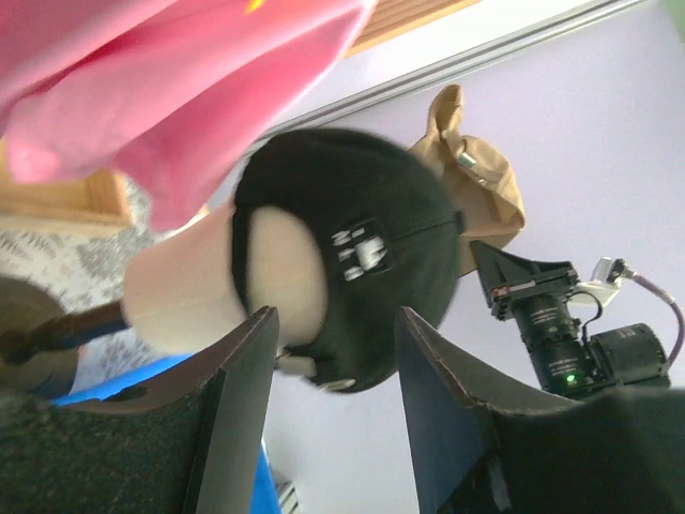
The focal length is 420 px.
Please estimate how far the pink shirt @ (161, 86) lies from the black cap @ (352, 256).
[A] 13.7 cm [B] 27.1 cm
[A] 13.7 cm
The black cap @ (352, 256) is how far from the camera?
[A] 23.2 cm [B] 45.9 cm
[A] 23.2 cm
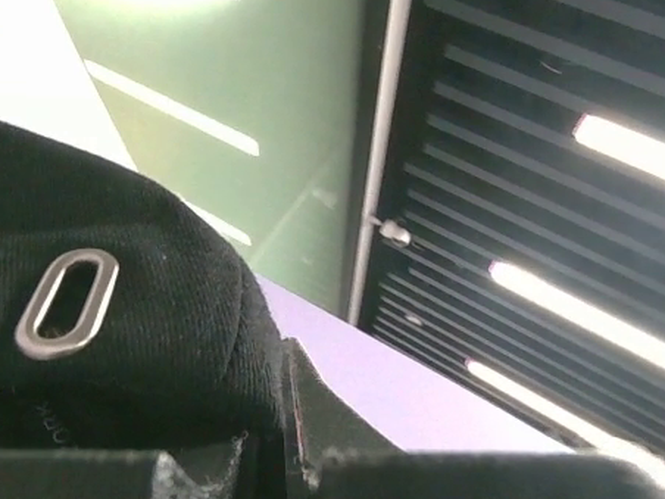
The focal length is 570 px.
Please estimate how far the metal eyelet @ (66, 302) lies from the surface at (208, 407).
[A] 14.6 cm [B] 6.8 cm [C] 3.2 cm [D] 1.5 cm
[C] 3.2 cm
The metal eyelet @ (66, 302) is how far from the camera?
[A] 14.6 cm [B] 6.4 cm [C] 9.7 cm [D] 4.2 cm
[C] 9.7 cm
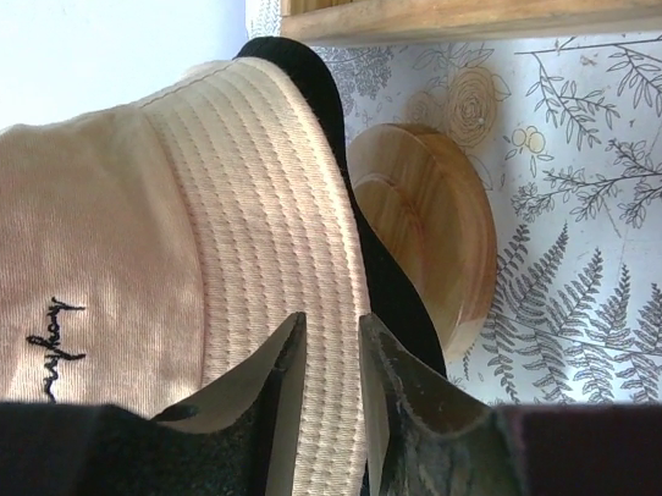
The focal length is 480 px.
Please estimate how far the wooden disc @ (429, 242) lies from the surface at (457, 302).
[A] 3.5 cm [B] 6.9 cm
[A] 3.5 cm
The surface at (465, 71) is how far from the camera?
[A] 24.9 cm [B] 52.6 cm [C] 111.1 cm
[A] 24.9 cm
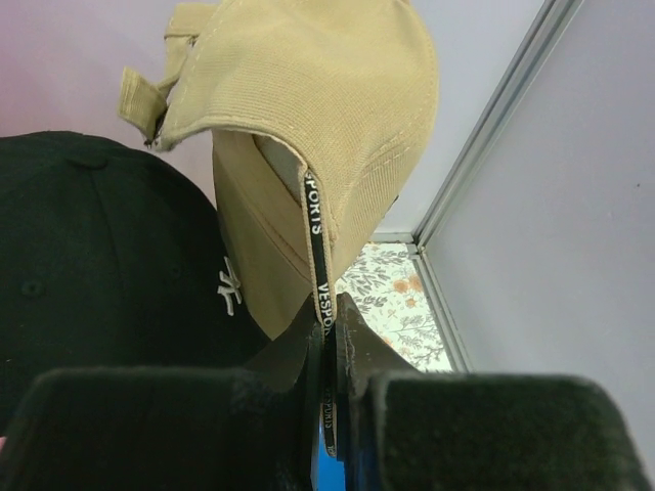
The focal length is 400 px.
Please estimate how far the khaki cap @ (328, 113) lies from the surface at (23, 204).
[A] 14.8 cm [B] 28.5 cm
[A] 14.8 cm
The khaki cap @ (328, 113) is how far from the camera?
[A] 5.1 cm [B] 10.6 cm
[B] 10.6 cm
